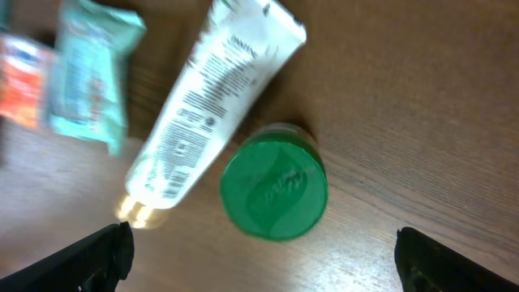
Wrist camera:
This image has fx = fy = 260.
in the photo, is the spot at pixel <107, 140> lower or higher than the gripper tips higher
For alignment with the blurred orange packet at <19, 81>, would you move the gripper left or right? left
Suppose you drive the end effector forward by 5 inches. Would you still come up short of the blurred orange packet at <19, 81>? yep
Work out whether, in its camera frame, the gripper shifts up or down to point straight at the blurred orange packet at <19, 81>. up
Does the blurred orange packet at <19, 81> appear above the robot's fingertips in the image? yep
